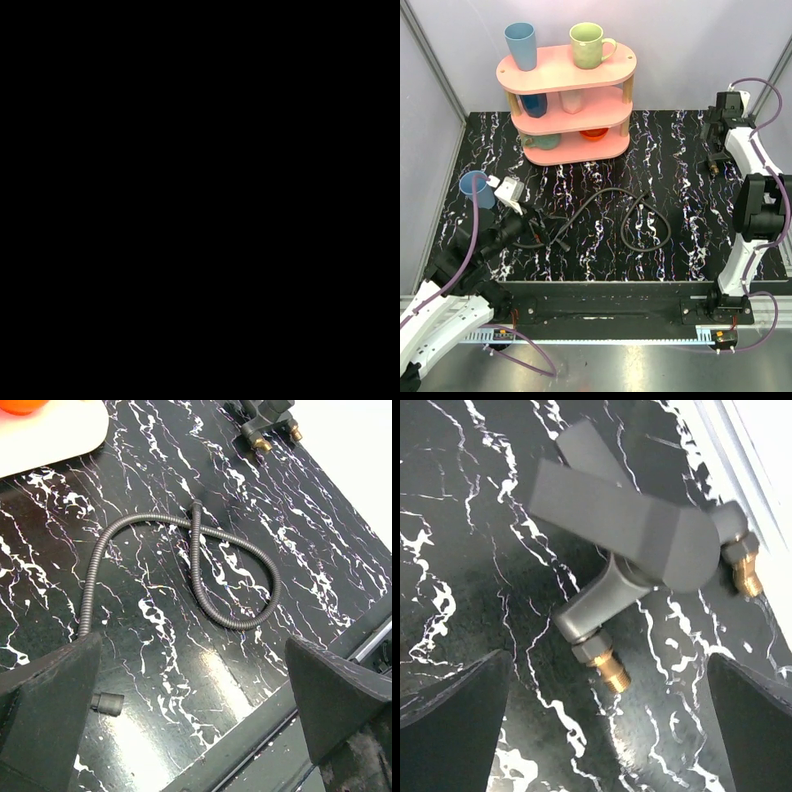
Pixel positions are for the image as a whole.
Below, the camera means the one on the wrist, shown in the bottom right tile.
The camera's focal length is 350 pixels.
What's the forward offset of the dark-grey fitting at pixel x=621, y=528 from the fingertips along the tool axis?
roughly 2.3 in
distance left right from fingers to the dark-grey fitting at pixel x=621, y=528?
right 0.3 in
